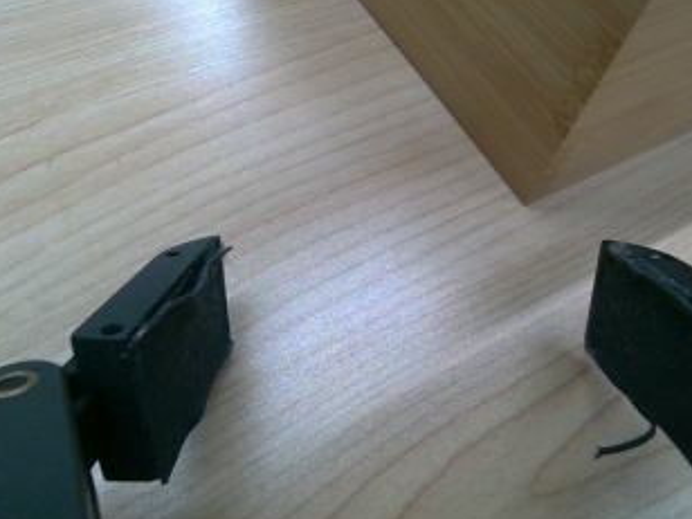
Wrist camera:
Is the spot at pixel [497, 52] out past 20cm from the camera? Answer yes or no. no
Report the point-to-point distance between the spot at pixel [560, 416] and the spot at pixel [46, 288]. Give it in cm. approx. 11.3cm
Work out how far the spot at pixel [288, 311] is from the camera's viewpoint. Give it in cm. approx. 10.7cm
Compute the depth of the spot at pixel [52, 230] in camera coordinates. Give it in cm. approx. 11.5cm
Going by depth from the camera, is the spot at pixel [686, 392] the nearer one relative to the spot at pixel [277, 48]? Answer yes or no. yes
